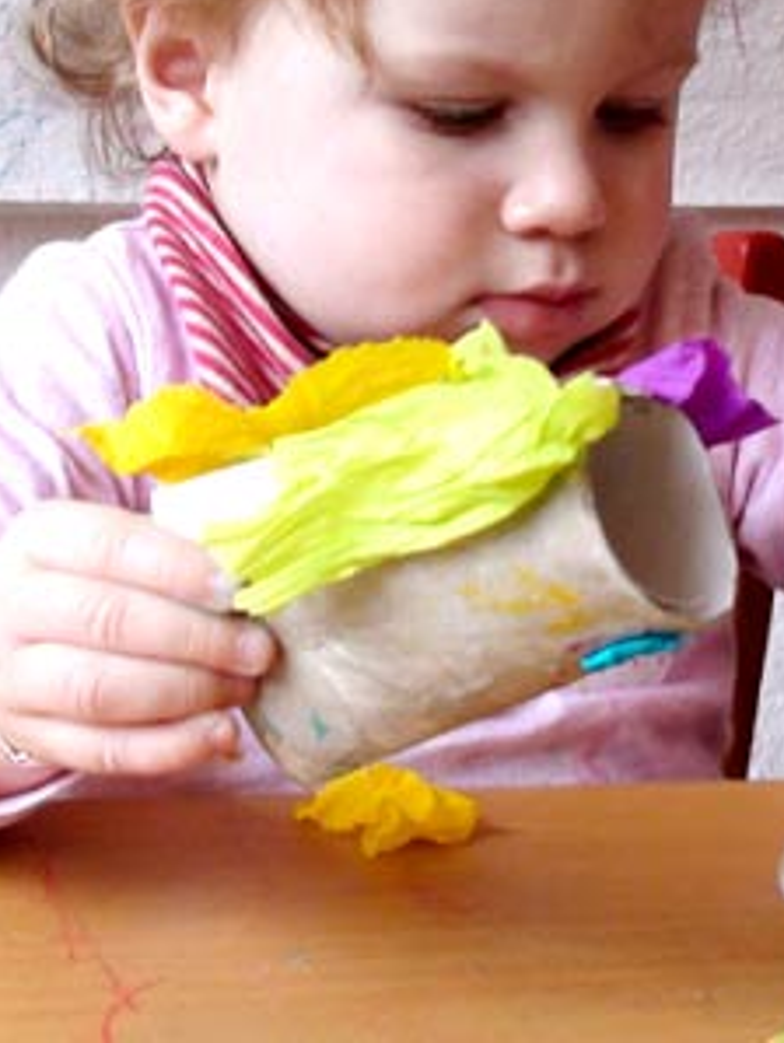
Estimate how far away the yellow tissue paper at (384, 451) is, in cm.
80.5
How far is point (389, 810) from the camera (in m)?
0.91
